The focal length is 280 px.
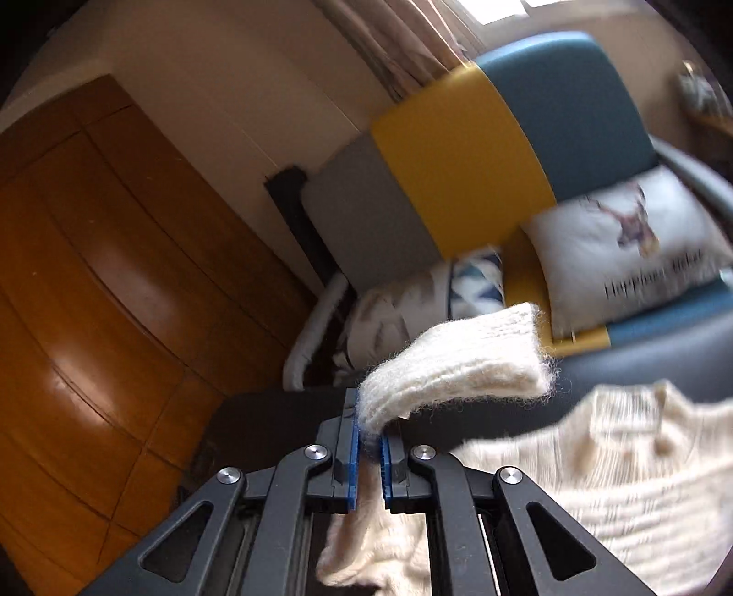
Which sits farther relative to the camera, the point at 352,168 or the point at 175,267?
the point at 175,267

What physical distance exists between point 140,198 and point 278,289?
0.895 meters

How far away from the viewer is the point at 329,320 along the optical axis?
92.2 cm

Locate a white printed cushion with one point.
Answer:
[628,256]

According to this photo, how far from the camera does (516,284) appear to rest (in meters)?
0.655

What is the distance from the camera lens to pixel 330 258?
1.061 metres

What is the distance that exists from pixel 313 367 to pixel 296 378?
0.220ft

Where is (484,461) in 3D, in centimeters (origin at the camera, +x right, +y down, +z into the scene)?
(12.6, 15.4, 25.3)

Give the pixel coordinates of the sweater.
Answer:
[618,467]

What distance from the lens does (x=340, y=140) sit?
36.06 inches

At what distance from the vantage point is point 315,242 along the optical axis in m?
1.052

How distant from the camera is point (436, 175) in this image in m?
0.677

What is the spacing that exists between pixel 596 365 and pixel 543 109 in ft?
2.060

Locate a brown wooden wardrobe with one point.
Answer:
(92, 274)

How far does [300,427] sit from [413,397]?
50.3cm

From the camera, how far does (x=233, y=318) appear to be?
120.5cm

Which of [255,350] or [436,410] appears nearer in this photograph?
[436,410]

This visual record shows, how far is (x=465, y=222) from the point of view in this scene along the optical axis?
2.365 ft

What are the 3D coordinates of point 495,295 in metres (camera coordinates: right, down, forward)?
(0.294, -0.047, 0.594)

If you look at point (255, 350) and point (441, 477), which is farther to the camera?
point (255, 350)
